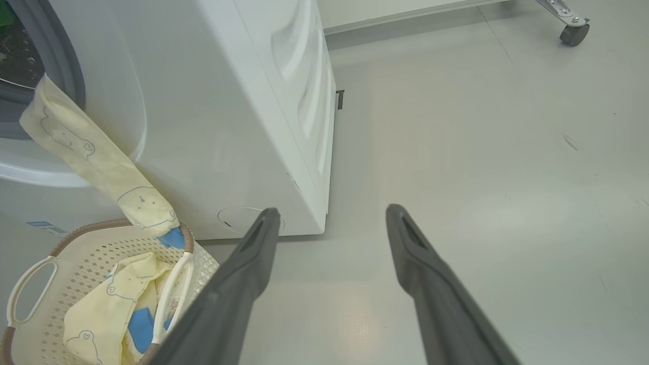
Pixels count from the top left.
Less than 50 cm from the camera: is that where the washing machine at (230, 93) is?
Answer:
yes
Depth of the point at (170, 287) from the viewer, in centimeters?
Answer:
roughly 33.7 cm
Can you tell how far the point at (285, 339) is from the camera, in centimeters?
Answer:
roughly 40.8 cm
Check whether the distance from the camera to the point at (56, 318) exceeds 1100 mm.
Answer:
no
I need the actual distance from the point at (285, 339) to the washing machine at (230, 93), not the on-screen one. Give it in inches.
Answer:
roughly 14.2 in
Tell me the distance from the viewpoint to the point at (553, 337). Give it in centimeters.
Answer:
roughly 32.7 cm
